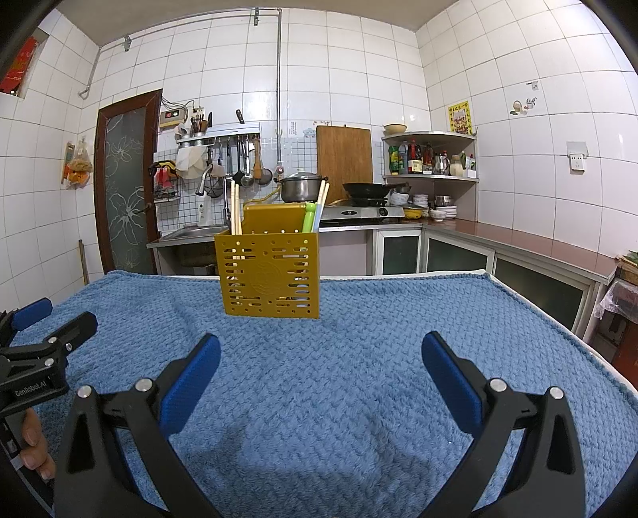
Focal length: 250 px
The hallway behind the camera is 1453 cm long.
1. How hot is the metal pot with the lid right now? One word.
Unknown
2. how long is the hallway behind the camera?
1453 cm
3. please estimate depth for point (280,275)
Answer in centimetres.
Approx. 34.7 centimeters
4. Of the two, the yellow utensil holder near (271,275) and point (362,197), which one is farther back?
Point (362,197)
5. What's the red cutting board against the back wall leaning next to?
The board against the back wall is brown wood, not red, and it stands behind the stove area near the corner shelves.
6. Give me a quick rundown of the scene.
It's a white-tiled kitchen with a table in front covered by a textured blue cloth, and a yellow perforated basket holding utensils sits on it. Behind are a counter with a sink, a pot, a black pan and a wooden board, plus corner shelves with bottles and dishes. Black gripper jaws with blue pads show at the bottom of the frame.
